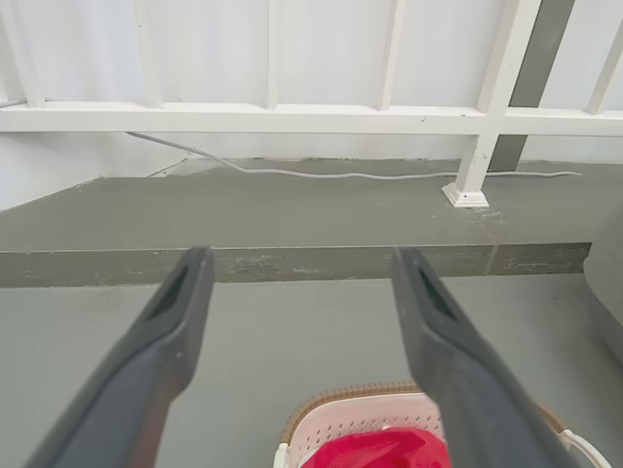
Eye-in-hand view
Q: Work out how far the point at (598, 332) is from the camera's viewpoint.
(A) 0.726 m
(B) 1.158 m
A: A
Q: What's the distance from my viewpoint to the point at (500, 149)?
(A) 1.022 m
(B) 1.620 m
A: A
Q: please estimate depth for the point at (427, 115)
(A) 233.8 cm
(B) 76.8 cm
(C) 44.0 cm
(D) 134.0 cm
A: B
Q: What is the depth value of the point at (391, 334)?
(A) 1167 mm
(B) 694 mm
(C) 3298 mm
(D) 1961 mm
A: B
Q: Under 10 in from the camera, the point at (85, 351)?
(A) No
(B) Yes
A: A
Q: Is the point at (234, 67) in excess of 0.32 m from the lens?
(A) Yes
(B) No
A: A
